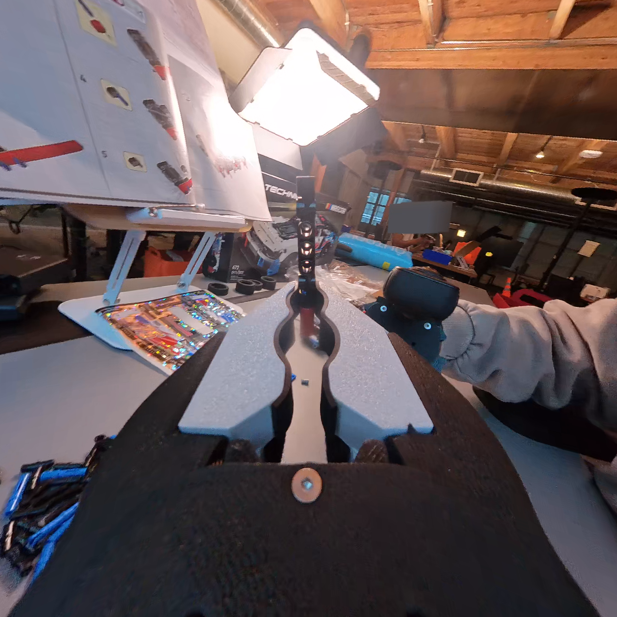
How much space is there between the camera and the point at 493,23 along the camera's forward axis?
2.926 m

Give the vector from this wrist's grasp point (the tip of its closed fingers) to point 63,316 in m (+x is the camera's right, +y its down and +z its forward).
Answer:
(-0.326, 0.024, 0.192)

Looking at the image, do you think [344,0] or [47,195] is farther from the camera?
[344,0]

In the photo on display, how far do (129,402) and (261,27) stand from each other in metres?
4.420

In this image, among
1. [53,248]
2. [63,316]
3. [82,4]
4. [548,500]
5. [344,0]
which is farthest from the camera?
[344,0]

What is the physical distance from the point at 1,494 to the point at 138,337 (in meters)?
0.187

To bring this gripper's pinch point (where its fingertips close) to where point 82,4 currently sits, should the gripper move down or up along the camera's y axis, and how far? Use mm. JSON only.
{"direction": "up", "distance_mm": 241}

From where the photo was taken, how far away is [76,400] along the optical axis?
235 mm

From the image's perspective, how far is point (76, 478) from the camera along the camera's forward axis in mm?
178

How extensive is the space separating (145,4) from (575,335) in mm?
686

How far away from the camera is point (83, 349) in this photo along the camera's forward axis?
0.296 meters

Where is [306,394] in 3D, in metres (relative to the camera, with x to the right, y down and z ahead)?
(-0.003, 0.108, 0.324)

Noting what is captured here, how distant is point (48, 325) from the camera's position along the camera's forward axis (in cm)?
31.9

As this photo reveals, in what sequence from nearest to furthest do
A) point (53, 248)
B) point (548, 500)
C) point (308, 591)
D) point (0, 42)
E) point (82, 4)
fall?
point (308, 591) → point (0, 42) → point (82, 4) → point (548, 500) → point (53, 248)

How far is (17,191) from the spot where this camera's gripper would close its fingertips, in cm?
21.9

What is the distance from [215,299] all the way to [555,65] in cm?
442.5

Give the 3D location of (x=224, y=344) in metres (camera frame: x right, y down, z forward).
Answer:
(-0.029, 0.012, 0.090)

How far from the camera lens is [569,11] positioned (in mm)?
2605

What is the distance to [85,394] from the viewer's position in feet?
0.796

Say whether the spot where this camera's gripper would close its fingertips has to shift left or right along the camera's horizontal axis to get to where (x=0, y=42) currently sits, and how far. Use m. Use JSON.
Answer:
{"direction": "left", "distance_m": 0.212}

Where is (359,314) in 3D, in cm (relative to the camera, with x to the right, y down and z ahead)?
(2.1, 0.2, 10.6)

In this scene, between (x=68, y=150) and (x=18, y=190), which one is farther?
(x=68, y=150)

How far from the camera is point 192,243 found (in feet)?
7.764

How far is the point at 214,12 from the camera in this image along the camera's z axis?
290.4 cm

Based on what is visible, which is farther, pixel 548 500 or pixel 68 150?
pixel 548 500

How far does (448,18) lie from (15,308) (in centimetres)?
491.0

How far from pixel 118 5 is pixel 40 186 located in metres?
0.198
